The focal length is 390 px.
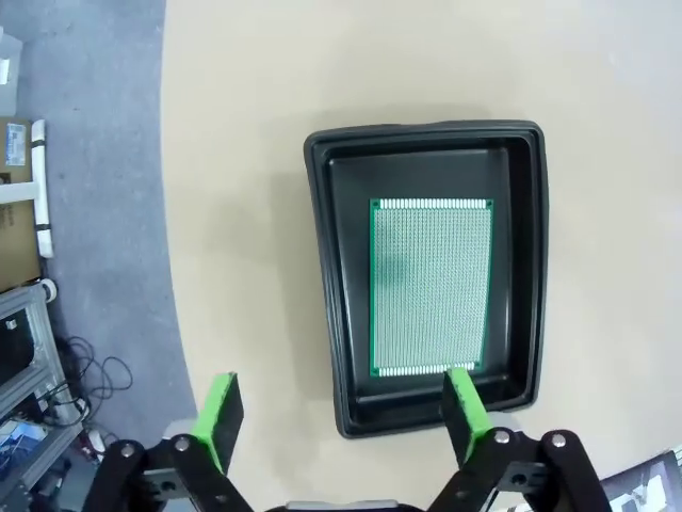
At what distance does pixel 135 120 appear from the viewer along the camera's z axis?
3.310ft

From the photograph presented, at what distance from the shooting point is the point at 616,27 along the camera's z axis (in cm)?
20.2

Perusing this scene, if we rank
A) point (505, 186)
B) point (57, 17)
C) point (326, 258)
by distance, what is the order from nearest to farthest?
point (326, 258) → point (505, 186) → point (57, 17)

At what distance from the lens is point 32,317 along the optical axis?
99.7 centimetres

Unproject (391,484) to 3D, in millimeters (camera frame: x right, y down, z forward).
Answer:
(42, 187, 282)

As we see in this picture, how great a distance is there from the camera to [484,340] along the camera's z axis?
251 mm

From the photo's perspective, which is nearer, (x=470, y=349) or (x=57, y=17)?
(x=470, y=349)

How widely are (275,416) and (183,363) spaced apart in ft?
3.463

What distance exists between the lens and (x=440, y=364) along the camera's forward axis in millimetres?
255

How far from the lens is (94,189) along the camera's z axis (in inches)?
41.41

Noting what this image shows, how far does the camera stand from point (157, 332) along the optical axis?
3.792 ft

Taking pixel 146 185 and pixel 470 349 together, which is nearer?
pixel 470 349

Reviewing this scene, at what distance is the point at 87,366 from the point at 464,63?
151.5cm

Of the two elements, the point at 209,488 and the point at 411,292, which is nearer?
the point at 209,488

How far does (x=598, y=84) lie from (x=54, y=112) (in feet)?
4.765

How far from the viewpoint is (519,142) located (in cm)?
20.4

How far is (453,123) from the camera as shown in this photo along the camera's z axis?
0.636 ft

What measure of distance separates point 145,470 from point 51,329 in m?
1.513

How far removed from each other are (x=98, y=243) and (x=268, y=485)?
3.677 feet

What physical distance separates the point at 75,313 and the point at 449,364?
1367 mm

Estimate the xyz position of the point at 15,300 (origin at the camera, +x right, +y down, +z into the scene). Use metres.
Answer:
(-1.060, 0.128, 0.924)

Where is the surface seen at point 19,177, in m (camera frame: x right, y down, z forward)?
(-1.087, -0.282, 0.951)

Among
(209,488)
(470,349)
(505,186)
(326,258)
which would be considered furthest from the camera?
(470,349)
